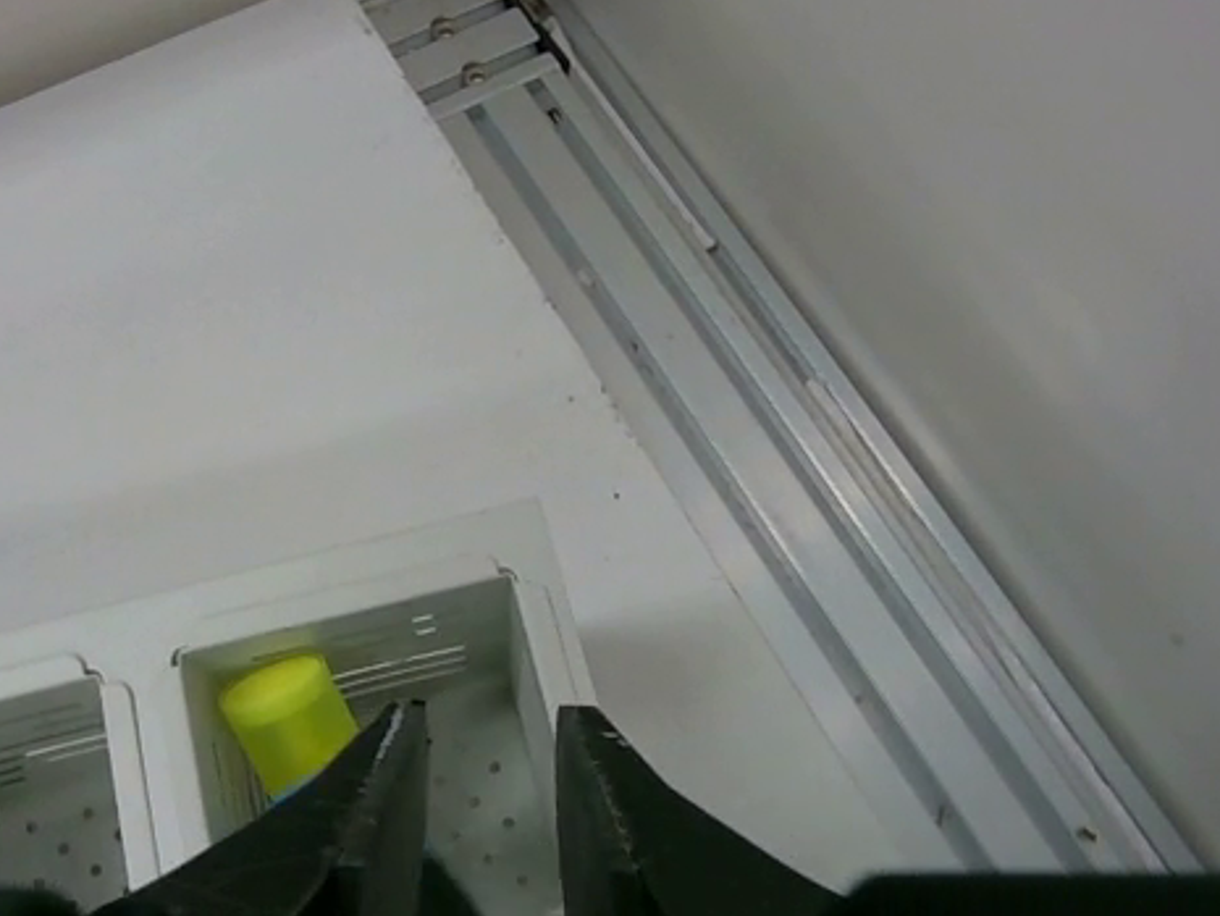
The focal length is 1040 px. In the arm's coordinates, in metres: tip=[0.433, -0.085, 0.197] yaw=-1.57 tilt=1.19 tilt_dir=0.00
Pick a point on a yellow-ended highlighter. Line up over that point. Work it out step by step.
Yellow-ended highlighter: at (289, 715)
Where the gripper would land: (493, 836)
Error right in the image ~ -0.045 m
Error up in the image ~ 0.018 m
Image right, in the arm's axes = (cos(yaw), sin(yaw)) = (cos(-1.57), sin(-1.57)) = (0.001, -1.000)
Image up, in the arm's axes = (-sin(yaw), cos(yaw)) = (1.000, 0.001)
Move = error right * image right + error up * image up = -0.045 * (0.001, -1.000) + 0.018 * (1.000, 0.001) = (0.018, 0.045) m
New position = tip + move = (0.433, -0.085) + (0.018, 0.045) = (0.451, -0.040) m
Length of the move = sqrt(0.018**2 + 0.045**2) = 0.048 m
Lined up before the move (within 0.02 m)? 0.048 >= 0.02, so no
